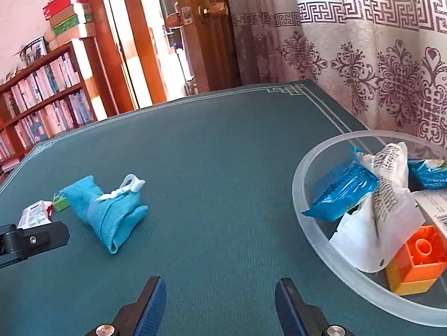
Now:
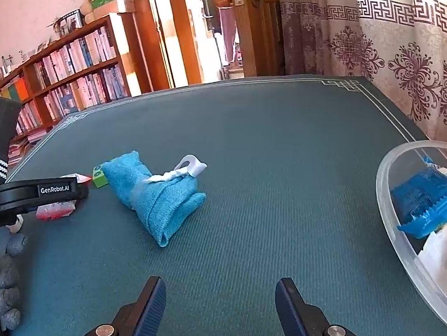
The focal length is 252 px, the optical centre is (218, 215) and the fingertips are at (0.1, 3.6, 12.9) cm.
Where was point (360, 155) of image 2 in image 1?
[297, 154]
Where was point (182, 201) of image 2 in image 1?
[125, 214]
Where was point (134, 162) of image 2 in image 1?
[89, 185]
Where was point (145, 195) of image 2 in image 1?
[97, 212]
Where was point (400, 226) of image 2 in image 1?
[306, 213]
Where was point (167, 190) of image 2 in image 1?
[113, 206]
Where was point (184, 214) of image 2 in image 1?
[130, 224]
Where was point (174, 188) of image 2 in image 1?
[119, 203]
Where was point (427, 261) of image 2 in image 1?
[344, 242]
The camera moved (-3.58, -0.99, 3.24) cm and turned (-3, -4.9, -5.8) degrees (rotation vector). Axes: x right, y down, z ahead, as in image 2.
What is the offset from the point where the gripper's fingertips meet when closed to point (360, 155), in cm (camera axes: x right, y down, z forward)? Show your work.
In image 1: (297, 154)
Lens distortion: too large to triangulate
Estimated depth ≈ 24.3 cm
Right of the camera ≈ 15.9 cm
Down from the camera ≈ -6.6 cm
From the fingertips = (right, down, depth) - fingertips = (15.9, -6.6, 24.3) - (0.1, 3.6, 12.9) = (15.8, -10.2, 11.4) cm
Would the fingertips close on that exact spot? no
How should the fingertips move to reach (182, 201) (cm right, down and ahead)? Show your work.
In image 1: (125, 214)
Lens distortion: too large to triangulate
Estimated depth ≈ 19.2 cm
Right of the camera = (x - centre x) × depth / focal length = (182 - 218) × 19.2 / 252 = -2.7 cm
Down from the camera = (y - centre y) × depth / focal length = (201 - 215) × 19.2 / 252 = -1.1 cm
From the fingertips = (right, down, depth) - fingertips = (-2.7, -1.1, 19.2) - (0.1, 3.6, 12.9) = (-2.8, -4.7, 6.3) cm
Would the fingertips close on that exact spot? no
